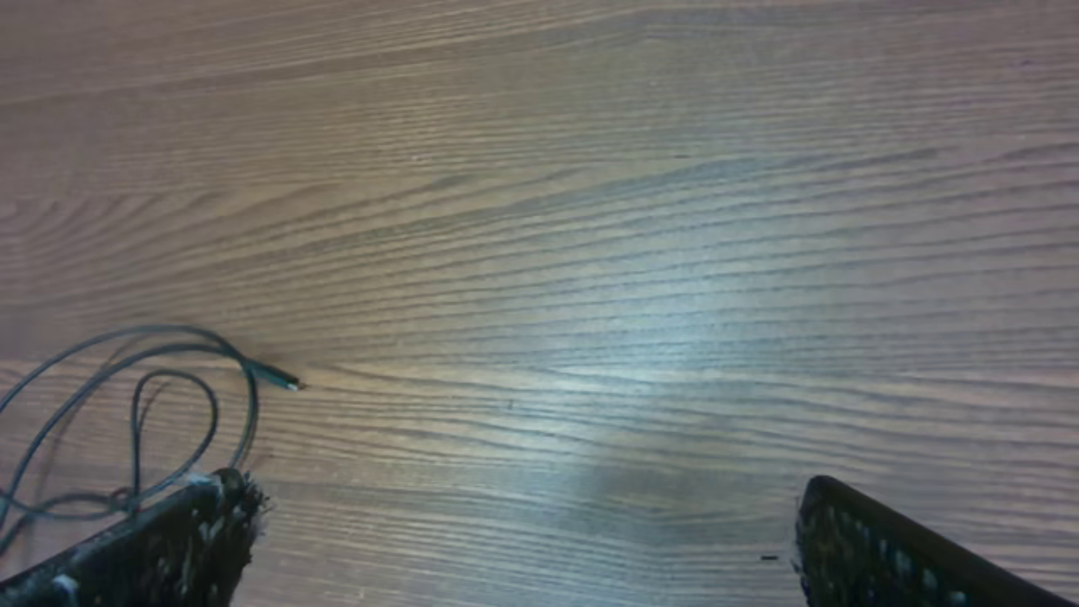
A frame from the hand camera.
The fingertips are 21.2 cm off the work surface.
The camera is 30.9 cm above the work surface.
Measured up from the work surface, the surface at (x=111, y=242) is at 0.0 cm.
